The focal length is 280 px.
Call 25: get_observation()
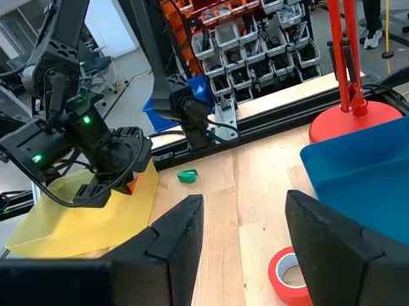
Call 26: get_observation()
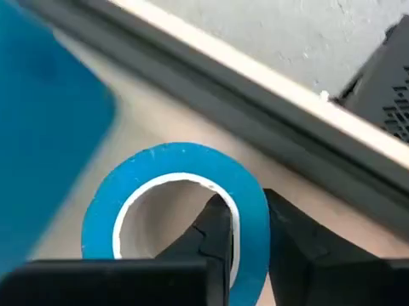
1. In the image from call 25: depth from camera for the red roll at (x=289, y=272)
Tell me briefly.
Maybe 32.7 cm.
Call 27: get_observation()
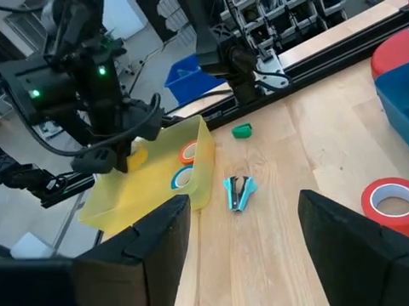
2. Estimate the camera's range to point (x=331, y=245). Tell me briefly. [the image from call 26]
Looks like 6.2 cm.
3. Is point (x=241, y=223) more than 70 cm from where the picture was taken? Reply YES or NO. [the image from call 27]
NO.
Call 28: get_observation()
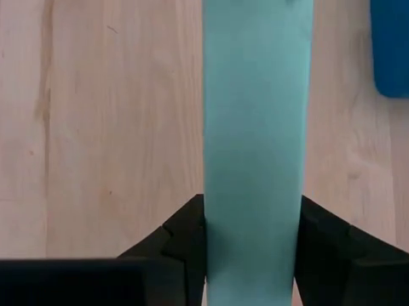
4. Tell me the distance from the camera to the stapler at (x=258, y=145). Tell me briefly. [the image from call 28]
7.3 cm or so.
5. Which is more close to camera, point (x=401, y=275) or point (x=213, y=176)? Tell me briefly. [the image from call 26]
Point (x=401, y=275), it seems.
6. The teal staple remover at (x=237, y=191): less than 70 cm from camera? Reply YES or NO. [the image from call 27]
YES.
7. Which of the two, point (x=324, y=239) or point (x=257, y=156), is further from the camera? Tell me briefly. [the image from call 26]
Point (x=257, y=156) is deeper.
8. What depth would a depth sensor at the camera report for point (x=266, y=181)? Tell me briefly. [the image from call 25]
The depth is 46.8 cm.
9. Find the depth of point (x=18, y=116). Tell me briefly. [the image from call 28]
Estimated at 25.6 cm.
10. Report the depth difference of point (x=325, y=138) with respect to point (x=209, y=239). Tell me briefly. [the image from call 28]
by 18.5 cm
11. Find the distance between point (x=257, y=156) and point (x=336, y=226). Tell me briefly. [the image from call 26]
3.8 cm or so.
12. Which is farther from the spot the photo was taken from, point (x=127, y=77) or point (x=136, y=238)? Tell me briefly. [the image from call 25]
I think point (x=127, y=77).
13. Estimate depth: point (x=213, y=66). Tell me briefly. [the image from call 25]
226.3 cm, roughly.
